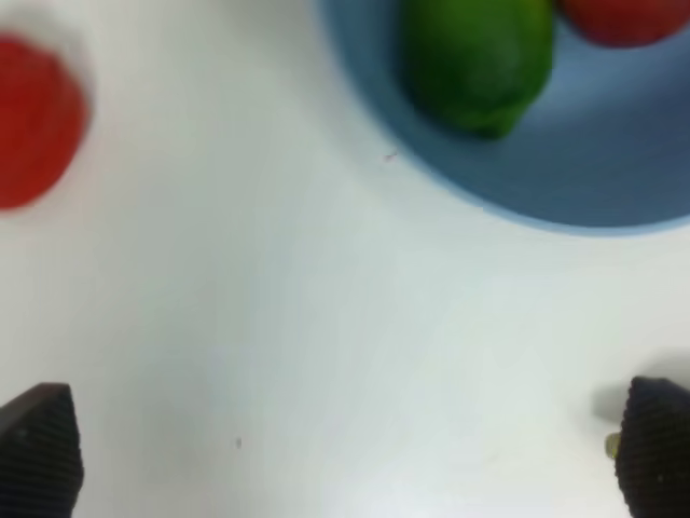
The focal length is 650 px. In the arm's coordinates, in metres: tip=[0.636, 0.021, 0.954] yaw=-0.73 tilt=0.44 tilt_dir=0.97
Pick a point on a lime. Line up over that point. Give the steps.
Lime: at (480, 54)
Where the gripper would land: (361, 341)
Error right in the picture ≈ 0.046 m
Error up in the picture ≈ 0.118 m
Picture right, in the arm's axes = (cos(yaw), sin(yaw)) = (cos(-0.73), sin(-0.73)) = (0.745, -0.667)
Picture up, in the arm's axes = (-sin(yaw), cos(yaw)) = (0.667, 0.745)
Move = error right * picture right + error up * picture up = 0.046 * (0.745, -0.667) + 0.118 * (0.667, 0.745) = (0.113, 0.057) m
Goal = tip + move = (0.636, 0.021) + (0.113, 0.057) = (0.749, 0.078) m
Length of the move = sqrt(0.113^2 + 0.057^2) = 0.127 m
Lined up before the move (within 0.02 m)? 0.127 >= 0.02, so no
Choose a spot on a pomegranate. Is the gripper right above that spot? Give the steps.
Pomegranate: at (625, 19)
Where the gripper would land: (361, 341)
Error right in the picture ≈ 0.110 m
Error up in the picture ≈ 0.138 m
Picture right, in the arm's axes = (cos(yaw), sin(yaw)) = (cos(-0.73), sin(-0.73)) = (0.745, -0.667)
Picture up, in the arm's axes = (-sin(yaw), cos(yaw)) = (0.667, 0.745)
Move = error right * picture right + error up * picture up = 0.110 * (0.745, -0.667) + 0.138 * (0.667, 0.745) = (0.174, 0.029) m
Goal = tip + move = (0.636, 0.021) + (0.174, 0.029) = (0.810, 0.050) m
Length of the move = sqrt(0.174^2 + 0.029^2) = 0.176 m
Lined up (within 0.02 m)? 0.176 >= 0.02, so no
